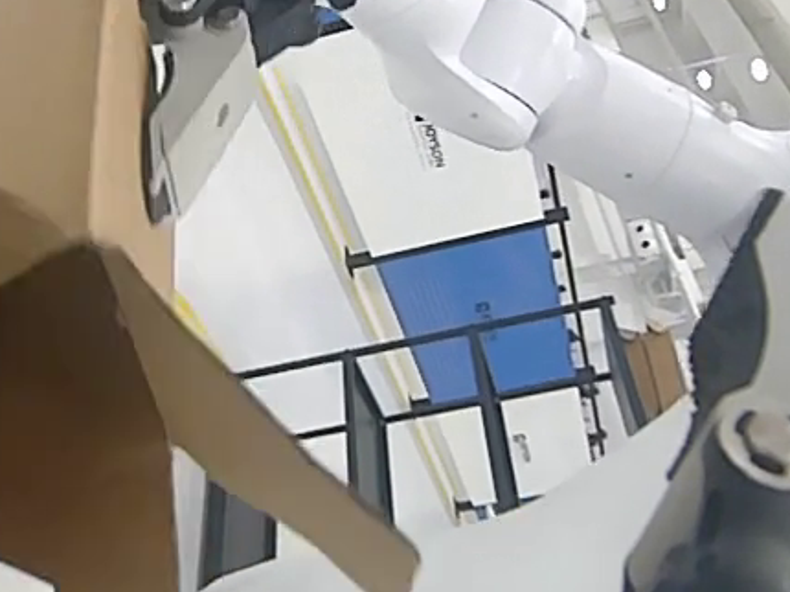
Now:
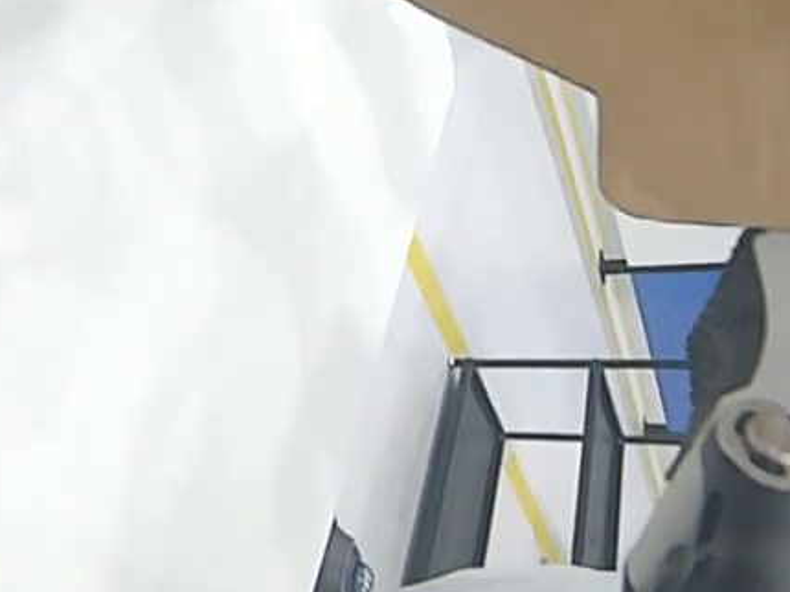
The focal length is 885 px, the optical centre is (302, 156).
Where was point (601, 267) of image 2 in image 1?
[349, 262]
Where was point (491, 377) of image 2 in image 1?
[260, 386]
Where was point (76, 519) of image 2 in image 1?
out of view
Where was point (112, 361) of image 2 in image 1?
out of view
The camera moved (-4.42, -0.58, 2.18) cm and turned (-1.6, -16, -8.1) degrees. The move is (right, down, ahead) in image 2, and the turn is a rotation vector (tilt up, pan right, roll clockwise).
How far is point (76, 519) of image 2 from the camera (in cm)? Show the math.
Match in image 1: out of view, so can't triangulate
Depth ≈ 31.3 cm
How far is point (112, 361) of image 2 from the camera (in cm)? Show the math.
Match in image 1: out of view, so can't triangulate
Depth ≈ 34.0 cm
